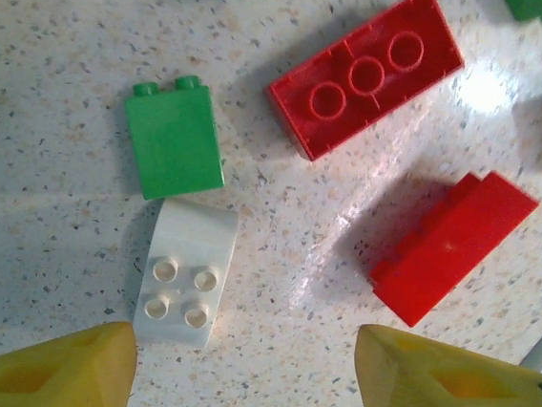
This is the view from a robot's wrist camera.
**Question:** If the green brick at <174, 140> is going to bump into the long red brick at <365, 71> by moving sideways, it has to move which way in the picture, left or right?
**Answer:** Right.

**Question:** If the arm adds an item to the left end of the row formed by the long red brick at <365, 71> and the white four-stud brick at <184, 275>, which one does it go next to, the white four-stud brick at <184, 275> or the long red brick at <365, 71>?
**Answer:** The white four-stud brick.

